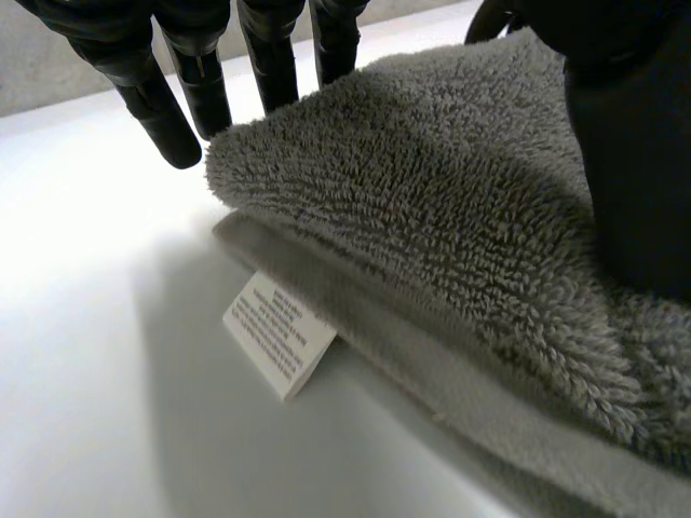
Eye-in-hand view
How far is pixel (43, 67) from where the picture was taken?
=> 54 centimeters
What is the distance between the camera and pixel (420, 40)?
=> 61 centimeters
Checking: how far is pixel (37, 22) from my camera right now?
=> 52 centimeters
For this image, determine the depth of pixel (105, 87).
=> 58 centimeters
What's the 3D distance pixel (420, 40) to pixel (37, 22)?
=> 49 centimeters
